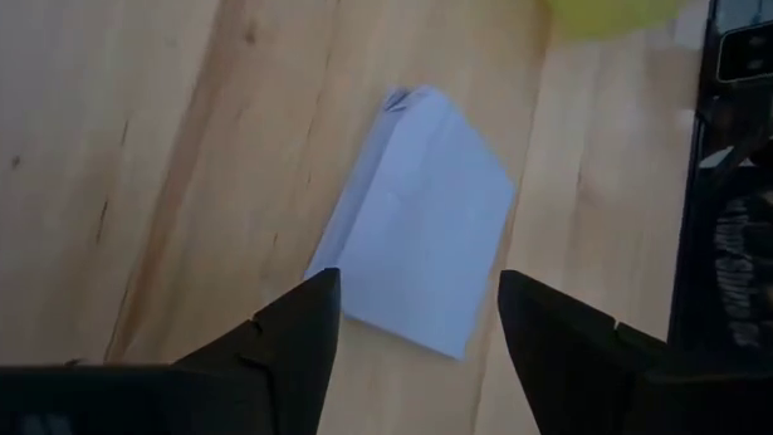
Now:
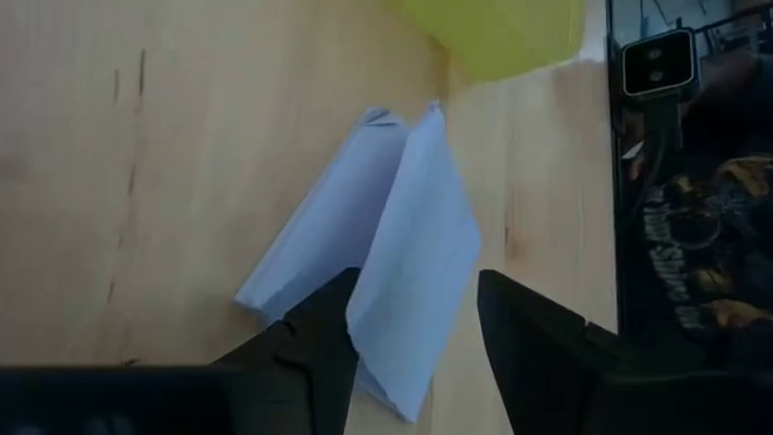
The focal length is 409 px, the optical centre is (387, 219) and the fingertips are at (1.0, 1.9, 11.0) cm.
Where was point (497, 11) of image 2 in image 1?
out of view
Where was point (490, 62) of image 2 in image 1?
[588, 24]
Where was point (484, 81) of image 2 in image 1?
[579, 40]
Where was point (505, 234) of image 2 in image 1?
[579, 179]
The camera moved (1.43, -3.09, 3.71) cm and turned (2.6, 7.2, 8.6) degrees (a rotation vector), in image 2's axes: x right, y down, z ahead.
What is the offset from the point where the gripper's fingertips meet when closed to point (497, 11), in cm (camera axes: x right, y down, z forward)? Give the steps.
Same point in image 1: out of view, so can't triangulate
Estimated depth ≈ 14.5 cm
Right of the camera = (x - centre x) · depth / focal length = (497 - 387) · 14.5 / 409 = 3.9 cm
Down from the camera = (y - centre y) · depth / focal length = (11 - 219) · 14.5 / 409 = -7.4 cm
Offset = (right, down, depth) - fingertips = (3.9, -7.4, 14.5) - (1.0, 1.9, 11.0) = (2.9, -9.3, 3.5) cm
If I closed now, would that point be between the fingertips? no
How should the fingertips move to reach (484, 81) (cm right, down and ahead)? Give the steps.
Same point in image 1: (579, 40)
Lens distortion: small, but the shift is too small to rely on once the turn is undone
Estimated depth ≈ 18.9 cm
Right of the camera = (x - centre x) · depth / focal length = (484 - 387) · 18.9 / 409 = 4.5 cm
Down from the camera = (y - centre y) · depth / focal length = (81 - 219) · 18.9 / 409 = -6.4 cm
Offset = (right, down, depth) - fingertips = (4.5, -6.4, 18.9) - (1.0, 1.9, 11.0) = (3.5, -8.3, 7.9) cm
If I closed now, would that point be between the fingertips? no
